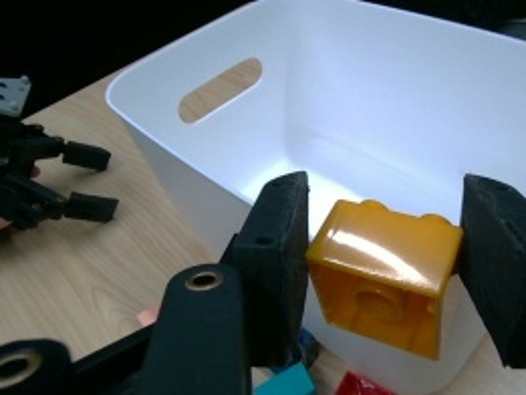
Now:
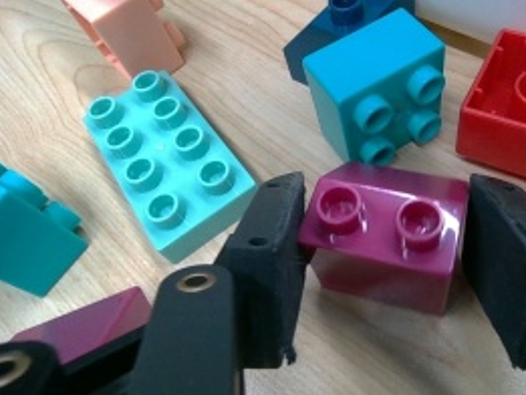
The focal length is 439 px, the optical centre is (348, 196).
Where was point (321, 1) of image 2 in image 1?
hidden
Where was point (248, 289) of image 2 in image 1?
on the gripper
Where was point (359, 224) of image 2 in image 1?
moved
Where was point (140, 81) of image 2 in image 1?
hidden
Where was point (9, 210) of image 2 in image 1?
out of view
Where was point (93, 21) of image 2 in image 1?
hidden
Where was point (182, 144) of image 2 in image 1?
out of view
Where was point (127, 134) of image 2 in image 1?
out of view
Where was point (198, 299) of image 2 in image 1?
on the gripper
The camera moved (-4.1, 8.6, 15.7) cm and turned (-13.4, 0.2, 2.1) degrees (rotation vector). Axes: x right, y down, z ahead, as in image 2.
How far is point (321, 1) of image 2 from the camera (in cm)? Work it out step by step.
In image 1: hidden, so can't triangulate
Estimated depth ~ 17.4 cm
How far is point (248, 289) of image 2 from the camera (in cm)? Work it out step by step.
In image 1: it moves with the camera, so can't triangulate
Estimated depth ~ 7.4 cm
